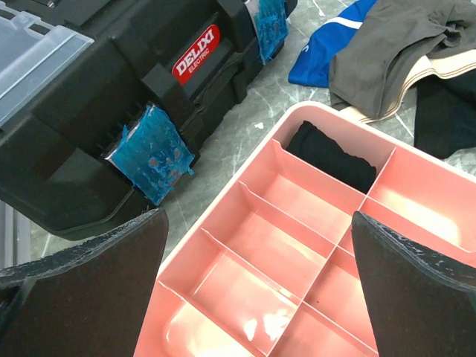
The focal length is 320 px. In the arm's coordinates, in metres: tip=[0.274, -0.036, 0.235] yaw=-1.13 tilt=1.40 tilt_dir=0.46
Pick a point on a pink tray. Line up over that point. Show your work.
Pink tray: pixel (257, 294)
Going straight down, the gripper lands at: (282, 298)
Error right in the image ≈ -0.027 m
Error up in the image ≈ 0.005 m
Image right, in the arm's axes = (cos(yaw), sin(yaw)) = (cos(-1.13), sin(-1.13)) = (0.427, -0.904)
Image up, in the arm's axes = (-sin(yaw), cos(yaw)) = (0.904, 0.427)
Move = error right · image right + error up · image up = -0.027 · (0.427, -0.904) + 0.005 · (0.904, 0.427) = (-0.007, 0.027) m
Goal = tip + move = (0.274, -0.036) + (-0.007, 0.027) = (0.267, -0.009) m
Length of the move = √((-0.007)² + 0.027²) = 0.028 m
Lined up before moving (within 0.02 m)? 0.028 ≥ 0.02, so no
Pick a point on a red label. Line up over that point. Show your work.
Red label: pixel (203, 47)
Going straight down, the gripper lands at: (282, 298)
Error right in the image ≈ -0.071 m
Error up in the image ≈ 0.217 m
Image right, in the arm's axes = (cos(yaw), sin(yaw)) = (cos(-1.13), sin(-1.13)) = (0.427, -0.904)
Image up, in the arm's axes = (-sin(yaw), cos(yaw)) = (0.904, 0.427)
Move = error right · image right + error up · image up = -0.071 · (0.427, -0.904) + 0.217 · (0.904, 0.427) = (0.166, 0.157) m
Goal = tip + move = (0.274, -0.036) + (0.166, 0.157) = (0.440, 0.121) m
Length of the move = √(0.166² + 0.157²) = 0.228 m
Lined up before moving (within 0.02 m)? 0.228 ≥ 0.02, so no
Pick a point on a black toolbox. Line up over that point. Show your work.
Black toolbox: pixel (32, 149)
Going straight down, the gripper lands at: (282, 298)
Error right in the image ≈ -0.158 m
Error up in the image ≈ 0.065 m
Image right, in the arm's axes = (cos(yaw), sin(yaw)) = (cos(-1.13), sin(-1.13)) = (0.427, -0.904)
Image up, in the arm's axes = (-sin(yaw), cos(yaw)) = (0.904, 0.427)
Move = error right · image right + error up · image up = -0.158 · (0.427, -0.904) + 0.065 · (0.904, 0.427) = (-0.009, 0.171) m
Goal = tip + move = (0.274, -0.036) + (-0.009, 0.171) = (0.265, 0.135) m
Length of the move = √((-0.009)² + 0.171²) = 0.171 m
Lined up before moving (within 0.02 m)? 0.171 ≥ 0.02, so no
